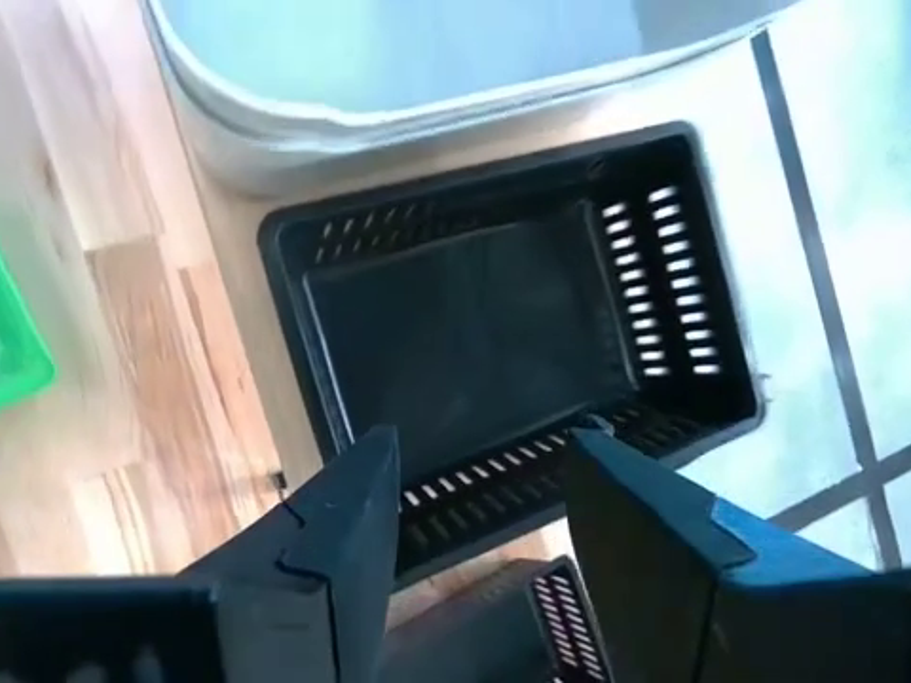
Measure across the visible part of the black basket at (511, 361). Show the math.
True size ≈ 11.0 cm
Edges: (470, 168), (563, 507)
Size in pixels = √((563 − 470)² + (507 − 168)²) = 352 px
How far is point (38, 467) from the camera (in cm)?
32.8
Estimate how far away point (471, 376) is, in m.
0.241
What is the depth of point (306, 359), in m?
0.172
